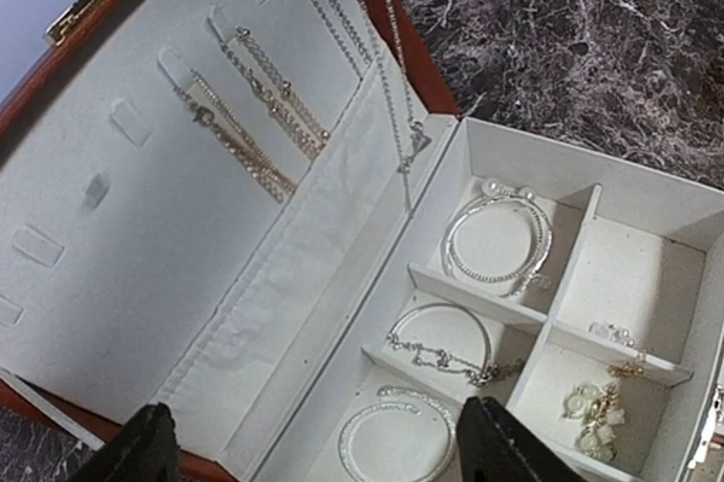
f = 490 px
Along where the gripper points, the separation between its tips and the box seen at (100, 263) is 68 mm.
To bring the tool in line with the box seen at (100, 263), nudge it left.
